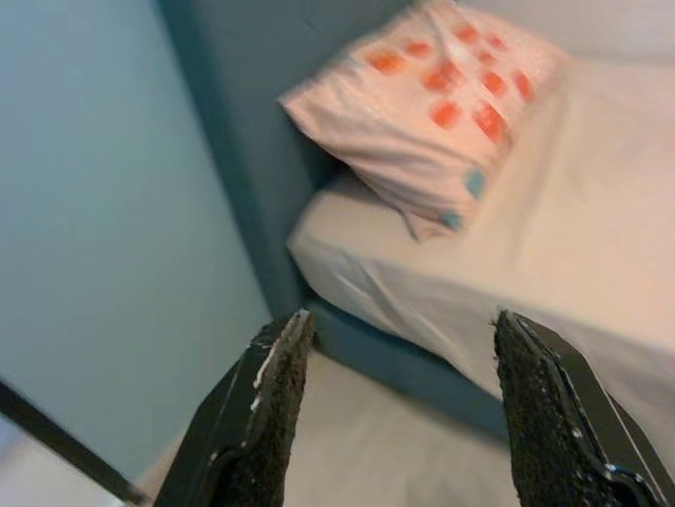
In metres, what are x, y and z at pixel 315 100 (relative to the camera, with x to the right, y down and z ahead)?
(-0.041, -0.250, 0.707)

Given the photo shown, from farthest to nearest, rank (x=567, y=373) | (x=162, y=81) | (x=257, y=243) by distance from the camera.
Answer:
(x=257, y=243)
(x=162, y=81)
(x=567, y=373)

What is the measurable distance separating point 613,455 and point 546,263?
632 mm

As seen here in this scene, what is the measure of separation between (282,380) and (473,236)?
64.8 centimetres

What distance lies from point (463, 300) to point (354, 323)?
0.280 meters

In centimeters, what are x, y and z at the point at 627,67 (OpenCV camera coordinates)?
(64.2, -41.6, 95.8)

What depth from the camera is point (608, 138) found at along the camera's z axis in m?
0.811

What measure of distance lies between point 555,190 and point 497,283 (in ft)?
0.749

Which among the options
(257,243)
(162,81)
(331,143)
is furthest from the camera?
(257,243)

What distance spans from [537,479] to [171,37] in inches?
26.19

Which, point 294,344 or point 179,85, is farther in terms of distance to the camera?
point 179,85

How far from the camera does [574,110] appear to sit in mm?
877

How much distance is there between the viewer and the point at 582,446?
0.222 feet

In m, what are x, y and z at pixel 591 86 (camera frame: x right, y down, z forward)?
(0.545, -0.363, 0.930)

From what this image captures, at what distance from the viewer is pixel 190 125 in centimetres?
67.0

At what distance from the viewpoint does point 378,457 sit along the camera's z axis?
866mm

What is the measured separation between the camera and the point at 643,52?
98.6 centimetres

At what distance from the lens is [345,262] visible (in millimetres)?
765

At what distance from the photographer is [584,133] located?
827 millimetres

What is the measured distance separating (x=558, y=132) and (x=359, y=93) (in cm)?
41.7

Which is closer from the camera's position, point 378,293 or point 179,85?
point 179,85

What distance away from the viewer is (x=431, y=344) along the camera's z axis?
0.730 metres

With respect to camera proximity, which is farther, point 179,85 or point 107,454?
point 107,454
